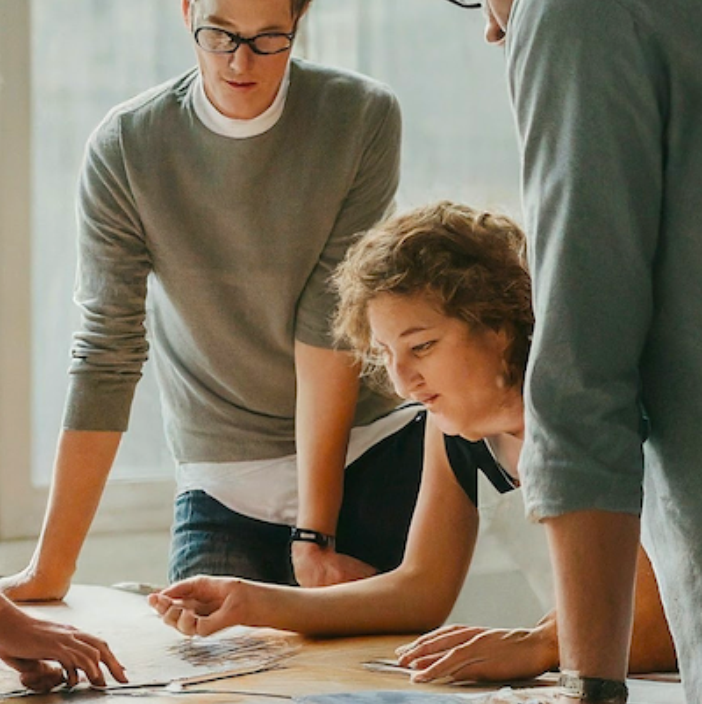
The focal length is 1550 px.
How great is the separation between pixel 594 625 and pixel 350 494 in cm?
134

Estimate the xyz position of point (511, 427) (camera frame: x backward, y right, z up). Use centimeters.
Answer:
(-200, 21, -10)

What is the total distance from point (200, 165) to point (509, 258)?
75cm

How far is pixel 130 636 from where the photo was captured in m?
2.07

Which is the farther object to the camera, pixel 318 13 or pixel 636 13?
pixel 318 13

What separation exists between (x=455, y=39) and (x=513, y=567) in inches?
56.4

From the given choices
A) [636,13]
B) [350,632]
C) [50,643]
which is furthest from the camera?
[350,632]

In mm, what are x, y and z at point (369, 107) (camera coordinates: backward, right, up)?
(-2549, 30, 404)

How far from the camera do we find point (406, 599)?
211cm

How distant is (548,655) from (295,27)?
111 centimetres

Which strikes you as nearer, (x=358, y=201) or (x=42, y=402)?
(x=358, y=201)

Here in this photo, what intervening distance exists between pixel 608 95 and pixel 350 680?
33.1 inches

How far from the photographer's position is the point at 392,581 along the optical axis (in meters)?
2.12

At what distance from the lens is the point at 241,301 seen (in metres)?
2.57

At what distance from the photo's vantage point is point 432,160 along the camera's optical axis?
4199mm

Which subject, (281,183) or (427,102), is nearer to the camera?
(281,183)

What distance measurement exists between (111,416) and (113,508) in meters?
1.29

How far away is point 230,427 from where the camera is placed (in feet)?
8.54

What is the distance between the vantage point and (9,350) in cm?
364

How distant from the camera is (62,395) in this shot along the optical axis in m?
3.72

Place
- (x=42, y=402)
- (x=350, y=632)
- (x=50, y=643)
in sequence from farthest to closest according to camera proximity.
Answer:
1. (x=42, y=402)
2. (x=350, y=632)
3. (x=50, y=643)

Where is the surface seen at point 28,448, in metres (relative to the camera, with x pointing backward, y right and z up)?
(-3.67, -0.76, -0.23)

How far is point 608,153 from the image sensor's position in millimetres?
1167
